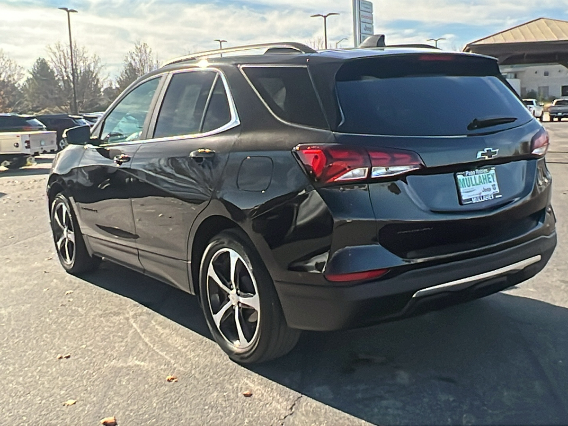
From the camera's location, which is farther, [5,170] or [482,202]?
[5,170]

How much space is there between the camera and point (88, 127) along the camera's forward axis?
571 centimetres

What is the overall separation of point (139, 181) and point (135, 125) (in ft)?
1.80

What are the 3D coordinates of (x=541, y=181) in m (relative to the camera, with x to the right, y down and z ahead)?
(1.53, -0.18, 3.91)

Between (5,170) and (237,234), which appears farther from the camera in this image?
(5,170)

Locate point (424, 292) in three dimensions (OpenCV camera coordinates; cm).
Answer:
(70, 40, 330)

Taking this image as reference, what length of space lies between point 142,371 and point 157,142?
155 cm

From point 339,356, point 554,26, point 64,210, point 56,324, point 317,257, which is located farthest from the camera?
point 554,26

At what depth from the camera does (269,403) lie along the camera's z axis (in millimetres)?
3421

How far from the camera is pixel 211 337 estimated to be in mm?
4431

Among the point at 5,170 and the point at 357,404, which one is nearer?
the point at 357,404

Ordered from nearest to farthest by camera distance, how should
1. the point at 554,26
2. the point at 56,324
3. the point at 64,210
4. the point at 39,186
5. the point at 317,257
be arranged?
the point at 317,257, the point at 56,324, the point at 64,210, the point at 39,186, the point at 554,26

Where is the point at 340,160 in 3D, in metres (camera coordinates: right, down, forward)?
(0.27, -0.25, 3.19)

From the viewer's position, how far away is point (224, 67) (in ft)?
13.6

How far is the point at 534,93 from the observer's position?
3065 inches

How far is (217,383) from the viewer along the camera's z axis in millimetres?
3701

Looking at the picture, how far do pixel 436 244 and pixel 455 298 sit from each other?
34 centimetres

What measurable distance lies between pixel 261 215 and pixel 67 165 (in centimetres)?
304

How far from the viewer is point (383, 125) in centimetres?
333

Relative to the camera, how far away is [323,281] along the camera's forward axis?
10.7ft

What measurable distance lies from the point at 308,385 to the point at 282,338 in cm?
29

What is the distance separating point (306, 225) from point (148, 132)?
193 cm

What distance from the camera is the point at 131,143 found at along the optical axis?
491 cm
